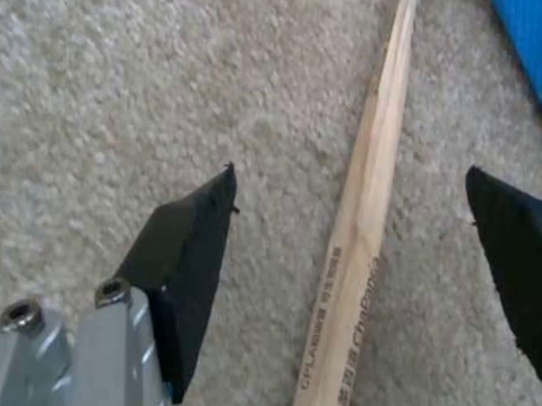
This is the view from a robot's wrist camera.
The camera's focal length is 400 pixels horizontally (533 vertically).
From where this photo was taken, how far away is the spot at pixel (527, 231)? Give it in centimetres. 9.1 centimetres
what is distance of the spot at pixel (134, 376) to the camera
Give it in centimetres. 7.2 centimetres
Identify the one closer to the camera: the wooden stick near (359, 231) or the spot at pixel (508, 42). the wooden stick near (359, 231)
